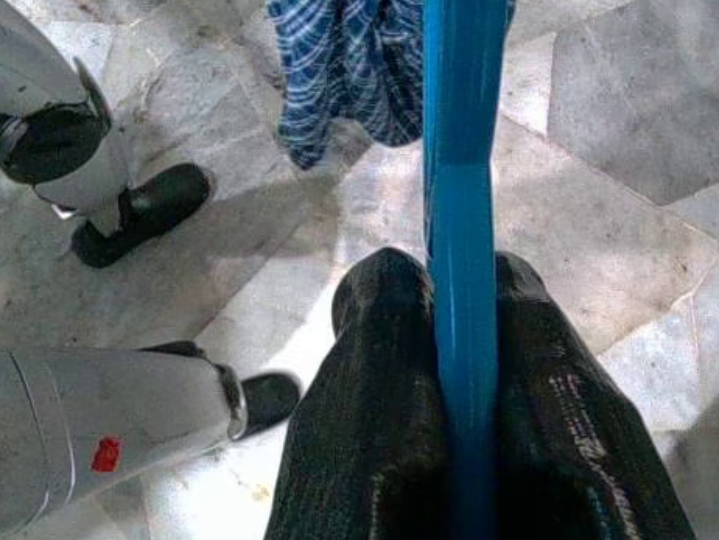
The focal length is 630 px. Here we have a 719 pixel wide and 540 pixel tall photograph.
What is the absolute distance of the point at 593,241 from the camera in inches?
31.56

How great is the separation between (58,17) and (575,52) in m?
0.703

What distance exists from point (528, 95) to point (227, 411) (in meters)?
0.603

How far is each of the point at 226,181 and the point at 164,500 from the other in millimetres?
389

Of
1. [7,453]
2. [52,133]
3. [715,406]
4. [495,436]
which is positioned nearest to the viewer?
[495,436]

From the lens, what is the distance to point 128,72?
0.850 meters

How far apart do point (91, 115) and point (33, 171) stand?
61mm

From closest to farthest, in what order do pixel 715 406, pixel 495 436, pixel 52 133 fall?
1. pixel 495 436
2. pixel 52 133
3. pixel 715 406

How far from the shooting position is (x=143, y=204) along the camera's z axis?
772mm

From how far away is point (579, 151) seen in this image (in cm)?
82.4

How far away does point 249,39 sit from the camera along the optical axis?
85.5 centimetres

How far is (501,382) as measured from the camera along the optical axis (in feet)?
0.218

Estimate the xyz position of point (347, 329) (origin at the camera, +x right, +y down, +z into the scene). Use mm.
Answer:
(-1, 7, 76)

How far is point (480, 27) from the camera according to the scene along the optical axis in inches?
2.55

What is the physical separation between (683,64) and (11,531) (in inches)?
36.39

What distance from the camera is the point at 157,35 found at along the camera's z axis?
2.824 feet

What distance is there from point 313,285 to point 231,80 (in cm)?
29.8

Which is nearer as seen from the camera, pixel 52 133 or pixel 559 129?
pixel 52 133

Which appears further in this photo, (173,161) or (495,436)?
(173,161)

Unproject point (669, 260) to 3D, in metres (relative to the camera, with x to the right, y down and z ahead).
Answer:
(0.404, -0.012, 0.796)

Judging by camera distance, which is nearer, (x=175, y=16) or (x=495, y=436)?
(x=495, y=436)

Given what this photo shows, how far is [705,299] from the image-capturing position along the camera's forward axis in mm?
786

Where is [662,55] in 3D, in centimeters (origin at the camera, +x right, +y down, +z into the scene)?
(42.4, -30.2, 85.5)
